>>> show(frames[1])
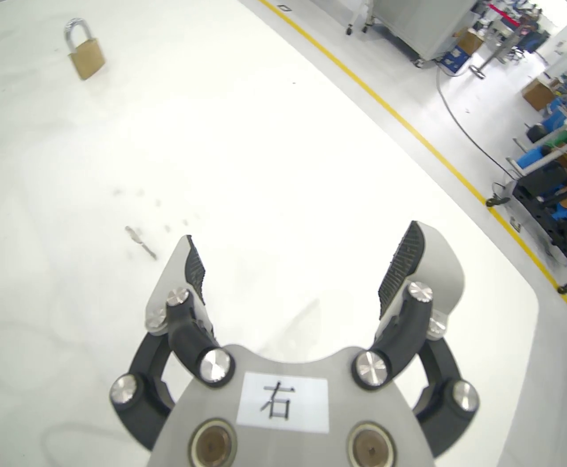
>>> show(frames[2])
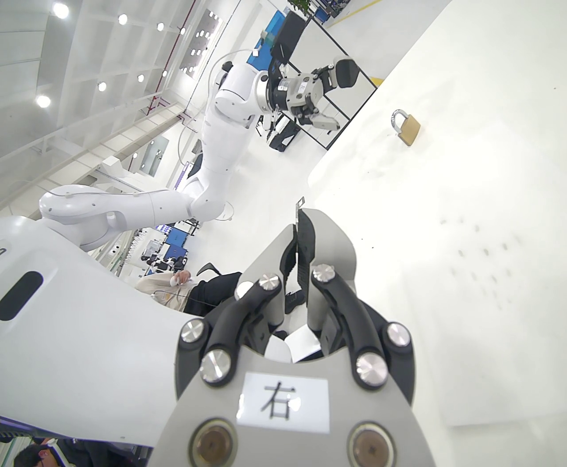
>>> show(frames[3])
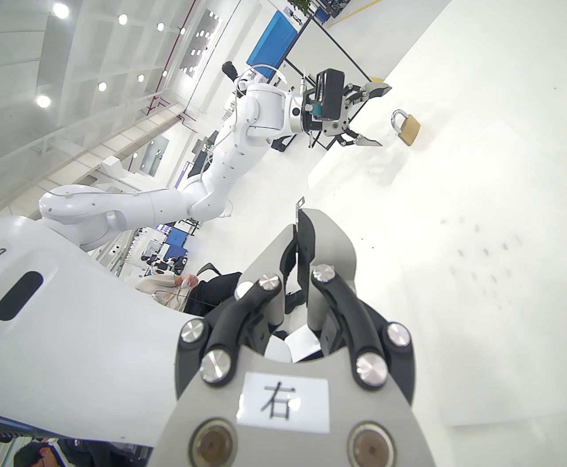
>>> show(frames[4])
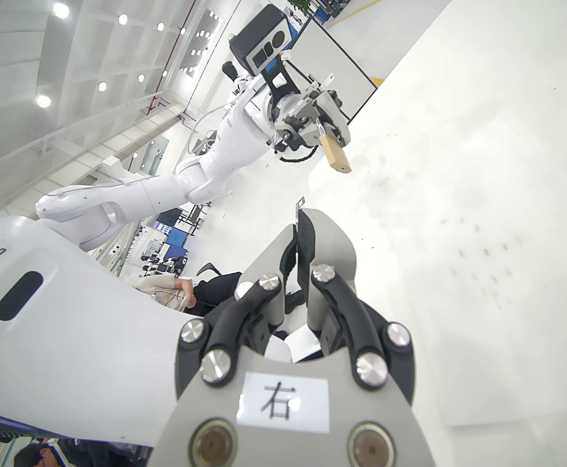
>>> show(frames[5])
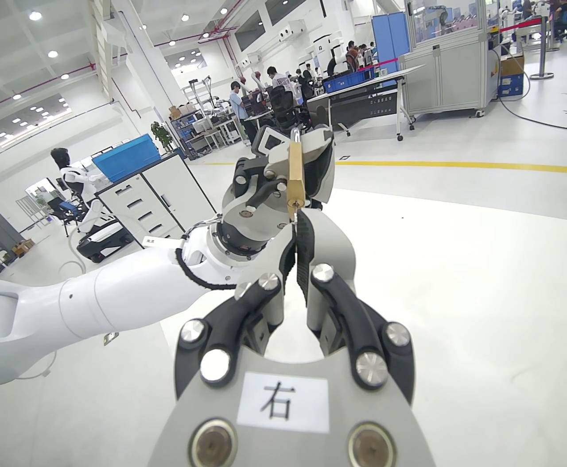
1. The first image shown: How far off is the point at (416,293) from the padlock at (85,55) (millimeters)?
around 410 mm
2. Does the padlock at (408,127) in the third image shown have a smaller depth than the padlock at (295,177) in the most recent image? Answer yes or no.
no
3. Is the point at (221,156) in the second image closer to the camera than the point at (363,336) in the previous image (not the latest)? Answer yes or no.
no
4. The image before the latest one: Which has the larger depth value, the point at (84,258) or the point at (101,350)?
the point at (84,258)
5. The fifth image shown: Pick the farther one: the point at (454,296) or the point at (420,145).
the point at (420,145)
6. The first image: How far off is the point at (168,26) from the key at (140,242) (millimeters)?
around 366 mm
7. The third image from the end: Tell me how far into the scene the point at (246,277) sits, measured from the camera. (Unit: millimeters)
around 92 mm
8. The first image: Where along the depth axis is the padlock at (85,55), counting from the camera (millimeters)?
around 233 mm
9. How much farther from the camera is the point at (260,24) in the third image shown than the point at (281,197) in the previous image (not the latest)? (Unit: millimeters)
1886 mm
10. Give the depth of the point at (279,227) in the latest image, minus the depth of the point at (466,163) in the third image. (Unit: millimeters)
-73 mm
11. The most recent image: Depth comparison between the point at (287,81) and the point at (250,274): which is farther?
the point at (287,81)
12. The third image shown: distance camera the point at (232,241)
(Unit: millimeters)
around 3793 mm
